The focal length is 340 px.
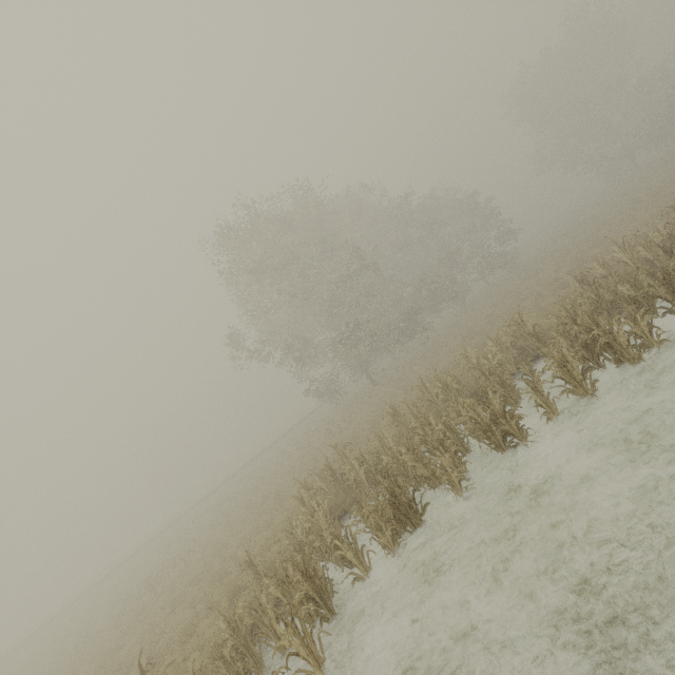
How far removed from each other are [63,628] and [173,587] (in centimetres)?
1970

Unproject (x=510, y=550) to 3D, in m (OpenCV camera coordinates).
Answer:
(3.30, 4.04, 6.42)

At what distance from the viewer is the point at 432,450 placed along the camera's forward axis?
9.59m

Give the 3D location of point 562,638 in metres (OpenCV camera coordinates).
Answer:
(3.07, 4.11, 4.61)

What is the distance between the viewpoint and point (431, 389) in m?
12.6

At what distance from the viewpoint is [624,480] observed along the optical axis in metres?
6.11

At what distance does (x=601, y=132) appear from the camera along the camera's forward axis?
1339 inches

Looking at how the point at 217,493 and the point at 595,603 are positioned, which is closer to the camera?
the point at 595,603

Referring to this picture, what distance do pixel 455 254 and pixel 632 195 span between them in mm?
14294

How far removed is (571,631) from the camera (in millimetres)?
4617

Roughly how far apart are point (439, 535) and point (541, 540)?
246 centimetres

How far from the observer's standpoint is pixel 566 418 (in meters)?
8.51

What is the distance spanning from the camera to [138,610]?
1551cm

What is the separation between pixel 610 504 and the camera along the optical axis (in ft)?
19.3

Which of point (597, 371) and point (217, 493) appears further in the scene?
point (217, 493)

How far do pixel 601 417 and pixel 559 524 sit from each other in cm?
302

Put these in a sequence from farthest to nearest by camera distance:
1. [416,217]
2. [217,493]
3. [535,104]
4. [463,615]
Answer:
[535,104] → [217,493] → [416,217] → [463,615]

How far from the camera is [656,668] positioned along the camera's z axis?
3.77 metres

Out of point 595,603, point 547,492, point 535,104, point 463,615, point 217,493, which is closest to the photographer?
point 595,603

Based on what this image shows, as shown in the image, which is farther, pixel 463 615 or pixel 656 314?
pixel 656 314
